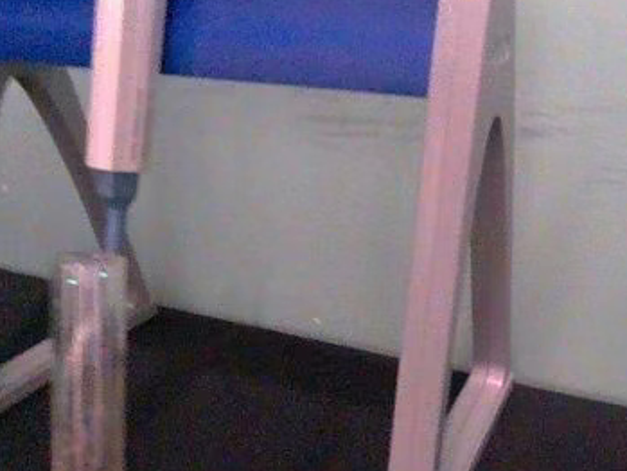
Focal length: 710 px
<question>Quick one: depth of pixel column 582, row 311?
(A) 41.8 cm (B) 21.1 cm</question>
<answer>A</answer>
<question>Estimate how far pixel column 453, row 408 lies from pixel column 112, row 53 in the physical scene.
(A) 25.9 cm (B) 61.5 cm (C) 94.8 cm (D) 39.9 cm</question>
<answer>A</answer>
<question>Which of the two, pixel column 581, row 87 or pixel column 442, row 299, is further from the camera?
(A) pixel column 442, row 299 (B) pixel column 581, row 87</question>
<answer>B</answer>
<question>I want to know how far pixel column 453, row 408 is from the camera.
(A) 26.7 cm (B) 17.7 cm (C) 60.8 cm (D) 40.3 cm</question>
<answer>D</answer>
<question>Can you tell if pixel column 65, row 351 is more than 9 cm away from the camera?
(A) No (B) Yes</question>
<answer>B</answer>
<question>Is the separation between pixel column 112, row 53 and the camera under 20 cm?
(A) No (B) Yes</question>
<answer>A</answer>
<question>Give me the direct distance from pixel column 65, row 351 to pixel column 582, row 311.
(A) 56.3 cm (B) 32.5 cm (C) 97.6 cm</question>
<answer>B</answer>
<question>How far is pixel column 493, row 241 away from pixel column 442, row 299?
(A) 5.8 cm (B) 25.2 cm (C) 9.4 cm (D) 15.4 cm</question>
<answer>C</answer>
